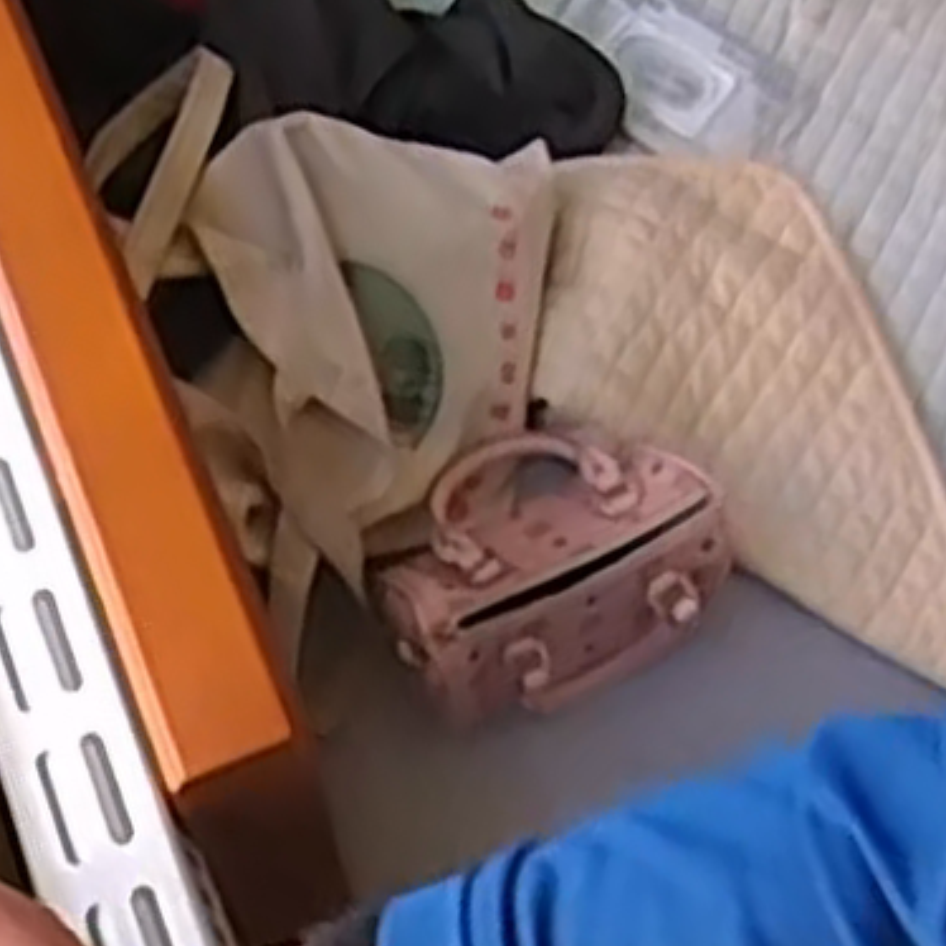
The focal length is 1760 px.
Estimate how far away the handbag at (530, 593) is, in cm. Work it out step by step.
Opposite edges: (373, 568), (730, 568)
Physical span ≈ 20.6 cm
Span in pixels = 730 - 373 = 357 px
Distance from the camera = focal length · physical span / span in pixels = 1760 · 20.6 / 357 = 101.6 cm
